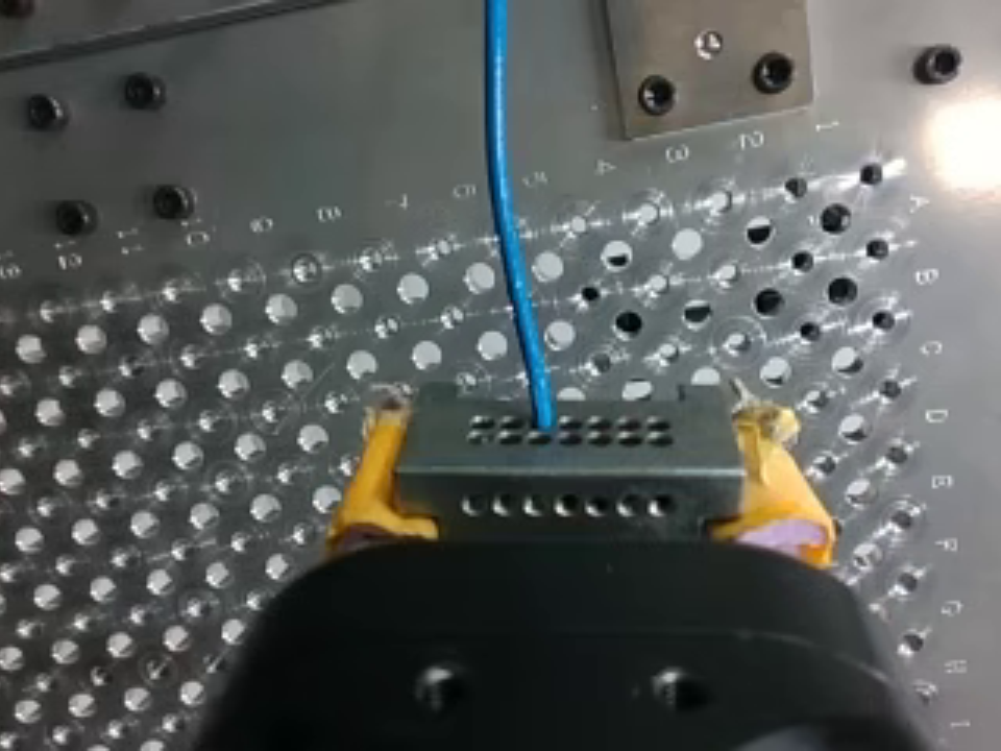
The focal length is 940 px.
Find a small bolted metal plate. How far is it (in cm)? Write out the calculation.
Location: (711, 64)
Opposite edges: (613, 71), (809, 53)
Apparent span = √((809 - 613)² + (71 - 53)²) = 197 px
True span ≈ 5.2 cm
Distance = focal length · true span / apparent span = 940 · 5.2 / 197 = 24.8 cm
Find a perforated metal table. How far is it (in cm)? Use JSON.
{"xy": [142, 470], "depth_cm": 29.5}
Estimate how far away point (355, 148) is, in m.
0.268
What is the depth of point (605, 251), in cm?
27.1
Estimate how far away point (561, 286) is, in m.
0.275
